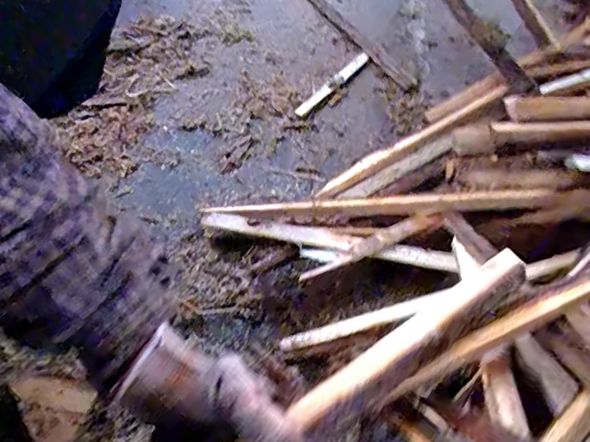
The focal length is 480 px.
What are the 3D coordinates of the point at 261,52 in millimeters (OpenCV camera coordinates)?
(-56, -284, 807)

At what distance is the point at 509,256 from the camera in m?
0.36

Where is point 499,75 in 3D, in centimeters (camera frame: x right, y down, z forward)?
(31.1, -22.1, 72.9)

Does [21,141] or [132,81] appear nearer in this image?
[21,141]

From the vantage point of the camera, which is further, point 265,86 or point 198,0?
point 198,0

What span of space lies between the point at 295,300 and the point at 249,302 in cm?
5.0

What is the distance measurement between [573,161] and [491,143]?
0.282 ft

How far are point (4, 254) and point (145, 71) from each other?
1.736 feet

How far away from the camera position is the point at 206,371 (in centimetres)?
32.1

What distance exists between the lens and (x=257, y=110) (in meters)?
0.72

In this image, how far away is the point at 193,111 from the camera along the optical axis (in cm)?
70.7

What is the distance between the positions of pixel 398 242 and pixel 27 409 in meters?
0.38

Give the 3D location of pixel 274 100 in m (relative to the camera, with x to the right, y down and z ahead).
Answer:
(-0.032, -0.187, 0.740)

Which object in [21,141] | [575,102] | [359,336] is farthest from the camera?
[575,102]

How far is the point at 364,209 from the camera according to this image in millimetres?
544

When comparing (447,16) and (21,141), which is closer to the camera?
(21,141)

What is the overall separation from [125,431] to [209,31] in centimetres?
65.9

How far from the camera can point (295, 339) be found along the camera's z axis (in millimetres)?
481

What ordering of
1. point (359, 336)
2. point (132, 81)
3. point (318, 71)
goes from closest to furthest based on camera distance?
point (359, 336) < point (132, 81) < point (318, 71)

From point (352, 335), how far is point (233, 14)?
65.0 centimetres

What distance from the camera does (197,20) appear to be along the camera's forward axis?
0.85 m

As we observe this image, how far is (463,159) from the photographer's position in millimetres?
575

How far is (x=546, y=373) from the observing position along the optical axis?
41.2 centimetres
